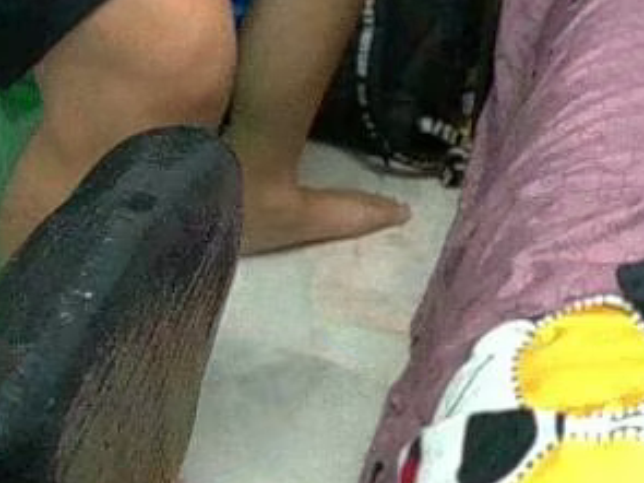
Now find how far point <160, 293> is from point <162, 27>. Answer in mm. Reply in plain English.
In the real scene, point <162, 27> and point <160, 293> are separated by 484 millimetres, point to point.

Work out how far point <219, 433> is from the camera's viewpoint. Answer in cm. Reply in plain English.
The range from the camera to point <219, 433> is 90.9 centimetres.

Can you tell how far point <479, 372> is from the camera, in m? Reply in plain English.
The camera is separated from point <479, 372> by 0.423 metres.

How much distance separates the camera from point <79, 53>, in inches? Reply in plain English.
From the lens, point <79, 53> is about 21.5 inches away.

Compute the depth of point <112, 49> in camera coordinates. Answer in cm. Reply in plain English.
Seen from the camera, point <112, 49> lies at a depth of 54.0 centimetres.

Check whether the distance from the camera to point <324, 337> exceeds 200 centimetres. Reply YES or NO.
NO

